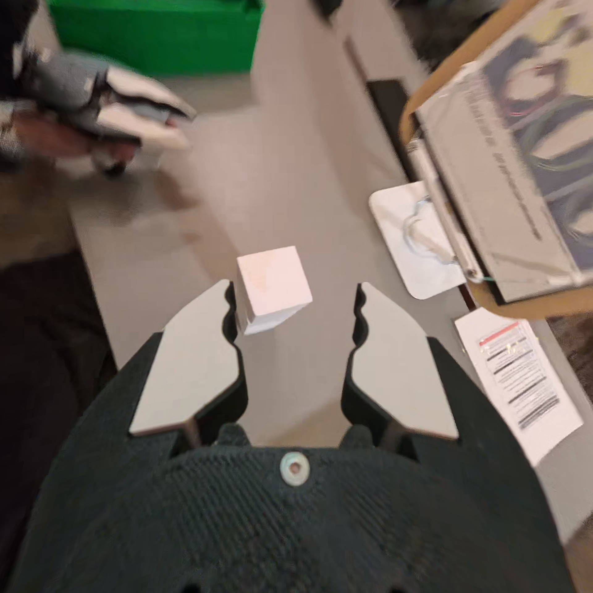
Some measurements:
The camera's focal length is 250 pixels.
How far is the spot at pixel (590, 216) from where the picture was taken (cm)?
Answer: Estimated at 24.8 cm.
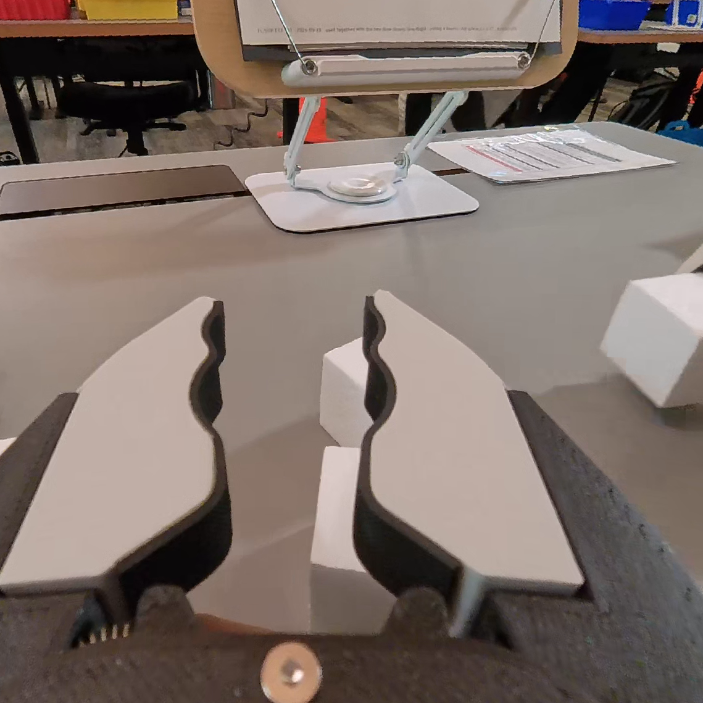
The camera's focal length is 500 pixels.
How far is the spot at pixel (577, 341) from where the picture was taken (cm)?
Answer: Estimated at 35.4 cm.
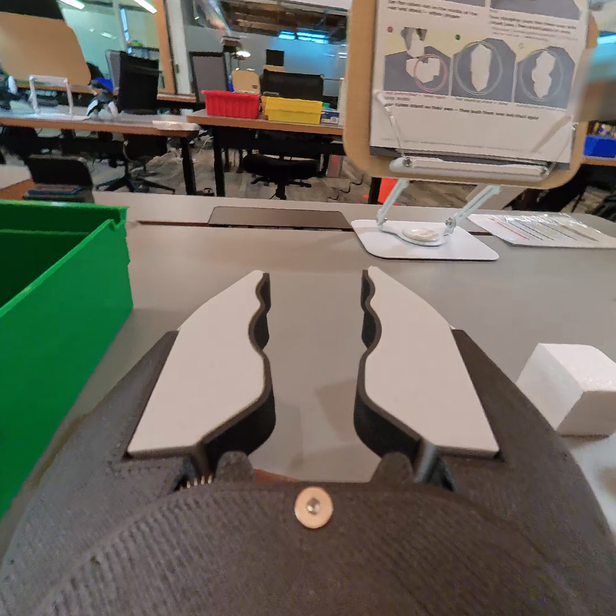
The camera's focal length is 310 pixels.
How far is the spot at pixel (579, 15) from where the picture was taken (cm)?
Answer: Estimated at 37.5 cm.
